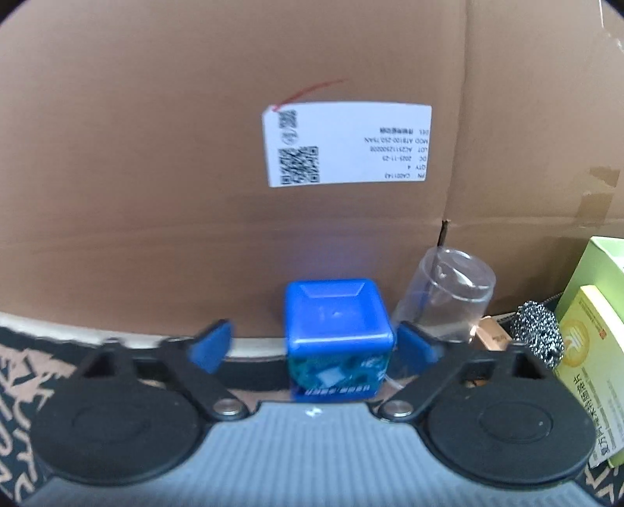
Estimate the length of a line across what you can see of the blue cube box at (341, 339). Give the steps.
Real span ~ 5.2 cm
Endpoints: (287, 342), (394, 338)
Span in the image = sqrt((394 - 287)**2 + (342 - 338)**2) = 107 px
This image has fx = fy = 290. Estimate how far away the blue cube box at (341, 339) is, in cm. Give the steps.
Distance from the camera = focal length * real span / span in the image = 290 * 5.2 / 107 = 14.1 cm
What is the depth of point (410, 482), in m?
0.039
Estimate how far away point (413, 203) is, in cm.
16.0
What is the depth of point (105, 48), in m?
0.092
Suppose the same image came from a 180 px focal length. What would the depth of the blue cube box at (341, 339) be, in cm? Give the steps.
Distance from the camera = focal length * real span / span in the image = 180 * 5.2 / 107 = 8.7 cm
